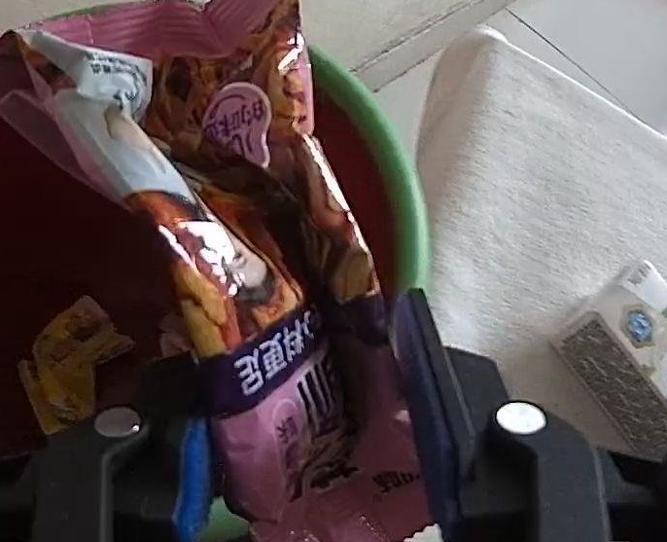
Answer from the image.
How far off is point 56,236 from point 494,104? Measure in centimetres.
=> ~28.9 cm
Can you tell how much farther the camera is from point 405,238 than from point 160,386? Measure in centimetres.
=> ~14.1 cm
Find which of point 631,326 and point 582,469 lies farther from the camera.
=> point 631,326
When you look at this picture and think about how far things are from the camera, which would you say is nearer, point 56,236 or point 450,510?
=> point 450,510
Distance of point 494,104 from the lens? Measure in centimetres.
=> ~34.5 cm
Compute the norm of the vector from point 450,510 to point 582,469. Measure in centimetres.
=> ~1.8 cm
